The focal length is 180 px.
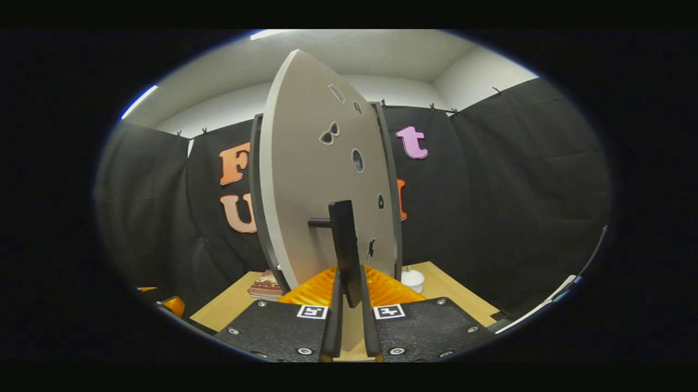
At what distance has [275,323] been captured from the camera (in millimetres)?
52
